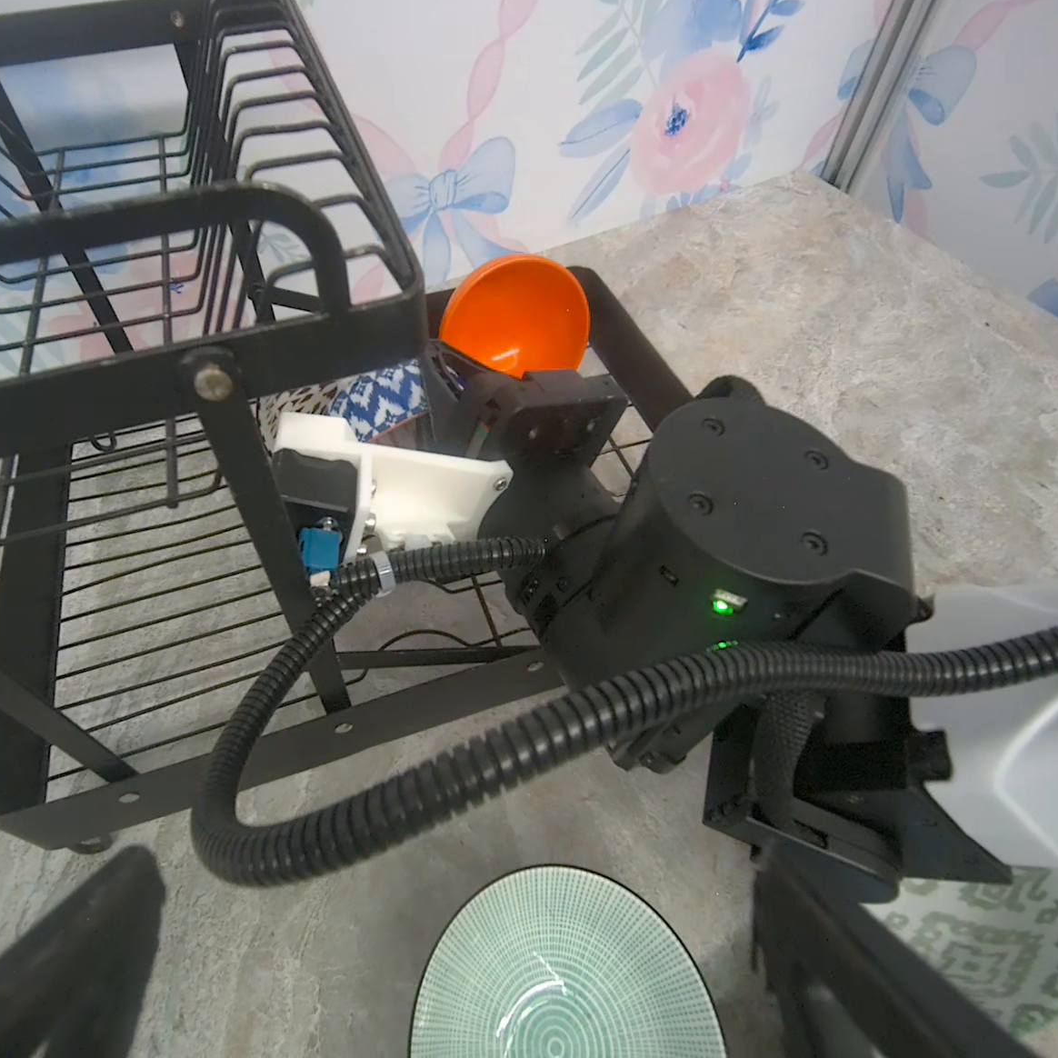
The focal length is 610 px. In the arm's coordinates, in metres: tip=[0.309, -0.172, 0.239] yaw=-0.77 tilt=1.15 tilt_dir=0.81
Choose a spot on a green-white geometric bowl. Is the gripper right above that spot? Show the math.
Green-white geometric bowl: pixel (559, 973)
Going straight down, the gripper lands at: (462, 992)
Gap right in the picture ~ 0.043 m
Gap up in the picture ~ 0.009 m
Picture right, in the arm's axes = (cos(yaw), sin(yaw)) = (cos(-0.77), sin(-0.77)) = (0.718, -0.696)
Picture up, in the arm's axes = (-sin(yaw), cos(yaw)) = (0.696, 0.718)
Move = gap right * picture right + gap up * picture up = 0.043 * (0.718, -0.696) + 0.009 * (0.696, 0.718) = (0.037, -0.023) m
Target = tip + move = (0.309, -0.172) + (0.037, -0.023) = (0.346, -0.195) m
Distance to move = sqrt(0.037**2 + (-0.023)**2) = 0.044 m
Lined up (within 0.02 m)? 0.044 >= 0.02, so no
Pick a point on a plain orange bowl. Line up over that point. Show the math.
Plain orange bowl: pixel (516, 317)
Going straight down, the gripper lands at: (462, 992)
Gap right in the picture ~ 0.043 m
Gap up in the picture ~ 0.364 m
Picture right, in the arm's axes = (cos(yaw), sin(yaw)) = (cos(-0.77), sin(-0.77)) = (0.718, -0.696)
Picture up, in the arm's axes = (-sin(yaw), cos(yaw)) = (0.696, 0.718)
Move = gap right * picture right + gap up * picture up = 0.043 * (0.718, -0.696) + 0.364 * (0.696, 0.718) = (0.284, 0.231) m
Target = tip + move = (0.309, -0.172) + (0.284, 0.231) = (0.593, 0.059) m
Distance to move = sqrt(0.284**2 + 0.231**2) = 0.366 m
Lined up already (within 0.02 m)? 0.366 >= 0.02, so no
